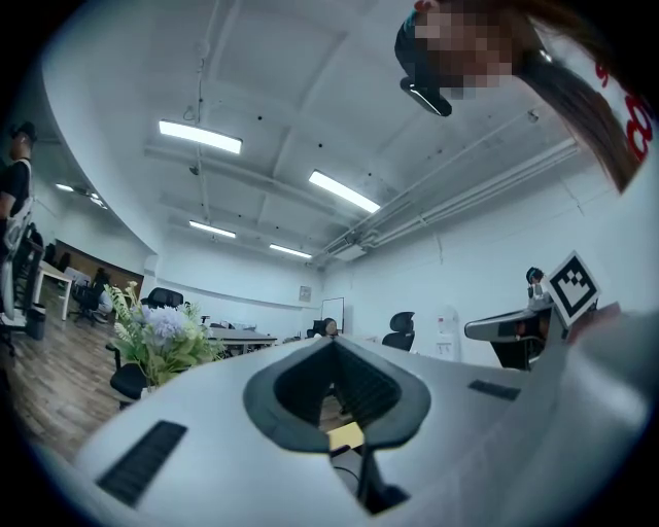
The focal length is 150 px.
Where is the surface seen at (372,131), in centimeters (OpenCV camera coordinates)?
(64.5, -198.8, 188.2)

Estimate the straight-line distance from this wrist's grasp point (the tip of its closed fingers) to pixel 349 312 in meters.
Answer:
4.213

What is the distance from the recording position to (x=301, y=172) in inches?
104.01

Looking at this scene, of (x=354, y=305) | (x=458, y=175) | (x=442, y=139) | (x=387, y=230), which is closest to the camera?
(x=442, y=139)

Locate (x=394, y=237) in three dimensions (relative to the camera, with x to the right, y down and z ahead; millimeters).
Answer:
(1302, -510, 2930)

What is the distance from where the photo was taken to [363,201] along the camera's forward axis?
86.80 inches

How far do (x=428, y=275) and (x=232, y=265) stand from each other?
16.685 ft

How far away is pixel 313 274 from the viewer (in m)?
5.644

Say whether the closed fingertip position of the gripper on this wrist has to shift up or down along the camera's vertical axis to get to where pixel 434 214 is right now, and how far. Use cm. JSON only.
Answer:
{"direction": "up", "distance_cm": 84.9}

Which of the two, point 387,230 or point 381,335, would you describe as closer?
point 381,335

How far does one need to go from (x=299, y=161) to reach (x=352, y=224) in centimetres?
184.5

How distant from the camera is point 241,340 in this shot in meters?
1.559

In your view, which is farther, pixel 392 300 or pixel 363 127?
pixel 392 300

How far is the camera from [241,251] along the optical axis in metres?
4.524

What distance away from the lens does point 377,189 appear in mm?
2942

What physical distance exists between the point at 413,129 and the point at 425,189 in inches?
47.85

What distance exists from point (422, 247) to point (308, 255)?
2.849 m

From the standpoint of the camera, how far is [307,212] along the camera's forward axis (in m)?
3.546

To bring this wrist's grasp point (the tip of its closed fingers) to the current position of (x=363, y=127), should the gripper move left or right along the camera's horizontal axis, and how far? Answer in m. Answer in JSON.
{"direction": "right", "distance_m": 0.504}

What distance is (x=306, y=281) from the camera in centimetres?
544.3

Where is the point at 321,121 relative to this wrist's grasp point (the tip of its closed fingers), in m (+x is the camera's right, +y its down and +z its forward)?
(-0.118, -2.103, 1.684)

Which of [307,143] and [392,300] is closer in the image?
[307,143]

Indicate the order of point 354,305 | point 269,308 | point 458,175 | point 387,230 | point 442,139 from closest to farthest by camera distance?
point 442,139 < point 458,175 < point 387,230 < point 354,305 < point 269,308

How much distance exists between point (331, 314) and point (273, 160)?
4.030 m

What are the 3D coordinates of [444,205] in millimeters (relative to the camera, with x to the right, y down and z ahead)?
(1760, -883, 1983)

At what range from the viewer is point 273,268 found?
16.250 feet

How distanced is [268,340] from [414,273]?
2756 mm
